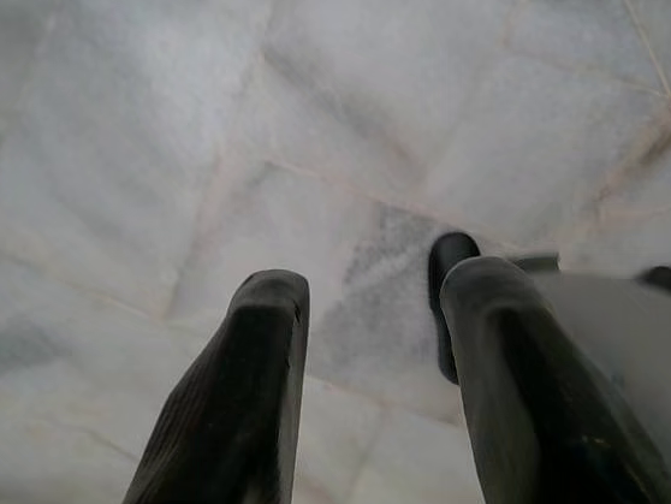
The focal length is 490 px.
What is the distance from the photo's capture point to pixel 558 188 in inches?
23.86

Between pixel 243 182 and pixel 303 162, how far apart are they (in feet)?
0.26

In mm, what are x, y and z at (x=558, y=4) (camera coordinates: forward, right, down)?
(583, 269, -299)

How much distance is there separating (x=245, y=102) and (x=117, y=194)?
0.20 m

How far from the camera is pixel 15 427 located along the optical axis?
66.1 centimetres

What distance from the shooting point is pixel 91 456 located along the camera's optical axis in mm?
662

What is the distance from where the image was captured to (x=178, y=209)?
2.050 feet

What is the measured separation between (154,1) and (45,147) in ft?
0.75

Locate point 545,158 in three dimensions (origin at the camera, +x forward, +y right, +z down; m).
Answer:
(0.603, 0.262, -0.117)

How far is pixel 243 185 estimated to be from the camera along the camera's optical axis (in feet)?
2.03

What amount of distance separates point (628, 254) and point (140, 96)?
25.54 inches

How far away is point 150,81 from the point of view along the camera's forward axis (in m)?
0.61

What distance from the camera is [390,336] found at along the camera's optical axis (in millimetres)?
637

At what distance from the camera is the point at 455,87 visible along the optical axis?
23.51 inches

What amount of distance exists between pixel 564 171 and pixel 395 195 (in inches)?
8.44

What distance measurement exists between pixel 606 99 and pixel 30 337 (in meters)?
0.80

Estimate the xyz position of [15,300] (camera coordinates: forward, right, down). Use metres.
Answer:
(0.640, -0.420, 0.063)

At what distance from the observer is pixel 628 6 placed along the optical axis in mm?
581
